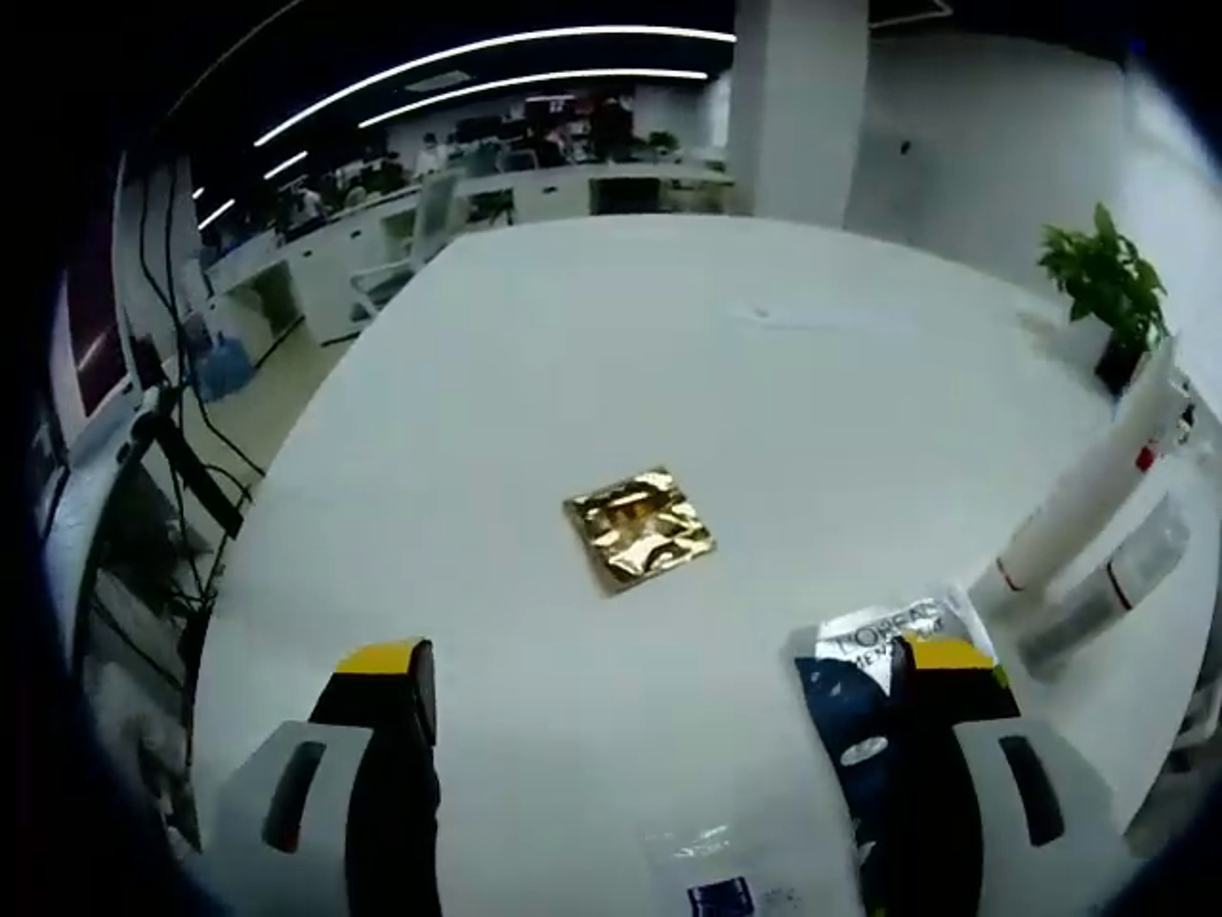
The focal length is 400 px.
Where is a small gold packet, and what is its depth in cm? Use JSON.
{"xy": [638, 524], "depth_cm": 21.3}
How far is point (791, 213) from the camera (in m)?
2.087
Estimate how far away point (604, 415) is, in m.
0.275
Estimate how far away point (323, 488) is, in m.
0.225
